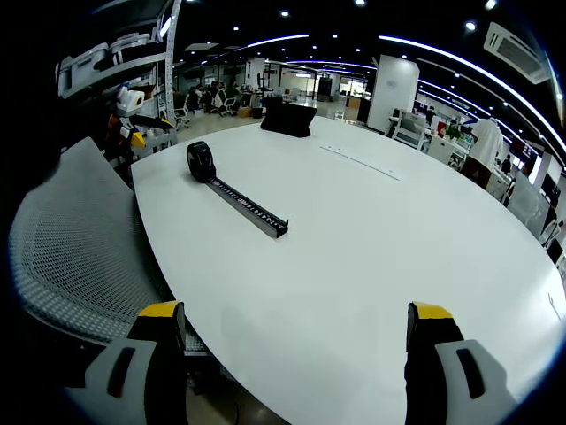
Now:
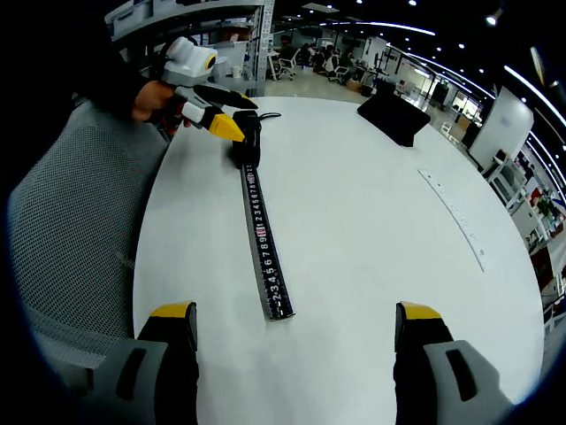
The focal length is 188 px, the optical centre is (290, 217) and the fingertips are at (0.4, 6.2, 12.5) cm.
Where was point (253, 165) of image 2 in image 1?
[213, 176]
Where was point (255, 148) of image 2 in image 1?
[211, 164]
